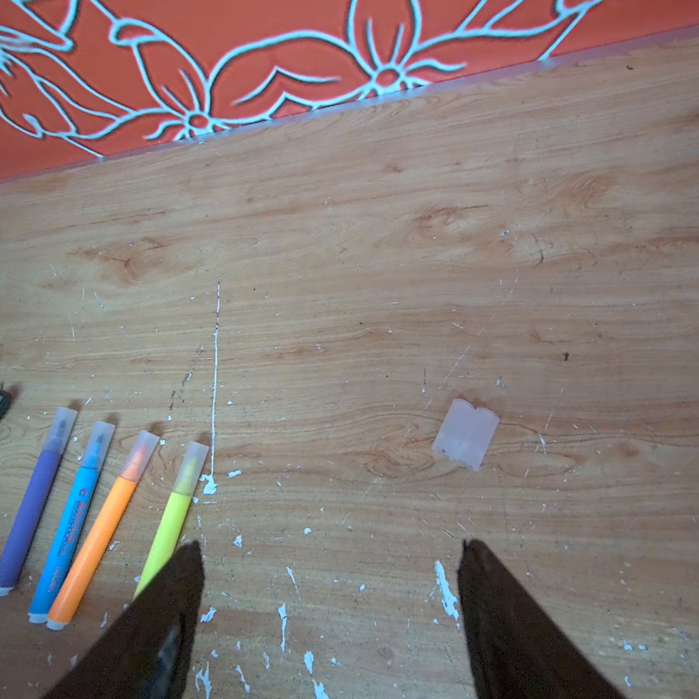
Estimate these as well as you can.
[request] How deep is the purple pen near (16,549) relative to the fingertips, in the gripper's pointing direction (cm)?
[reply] 14.2 cm.
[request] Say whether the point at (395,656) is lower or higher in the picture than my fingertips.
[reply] Lower.
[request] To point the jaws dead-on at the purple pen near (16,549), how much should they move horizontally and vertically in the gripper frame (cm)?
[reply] Left: 24.1 cm and down: 18.5 cm.
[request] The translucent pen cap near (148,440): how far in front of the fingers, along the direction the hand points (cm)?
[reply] 18.5 cm.
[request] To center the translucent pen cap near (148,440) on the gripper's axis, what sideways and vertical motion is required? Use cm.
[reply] Left: 14.3 cm and down: 12.2 cm.
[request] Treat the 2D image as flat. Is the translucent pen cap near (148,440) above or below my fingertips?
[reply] Above.
